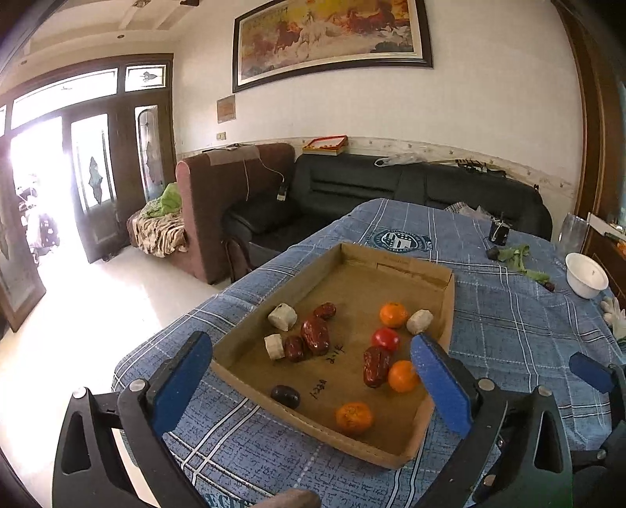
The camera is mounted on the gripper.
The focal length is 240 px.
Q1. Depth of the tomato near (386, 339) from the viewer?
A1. 23.6 cm

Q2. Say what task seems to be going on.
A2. Picking or sorting small food items

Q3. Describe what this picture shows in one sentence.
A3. A robot gripper with blue pads is over a shallow cardboard box of small fruits and pale chunks on a cloth-covered table in a living room.

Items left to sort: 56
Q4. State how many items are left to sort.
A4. 56 items

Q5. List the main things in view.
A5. Gripper, cardboard box, small fruits, pale chunks, tablecloth, white bowl, sofa, framed picture, open door

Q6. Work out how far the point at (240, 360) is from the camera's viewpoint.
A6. 23.9 cm

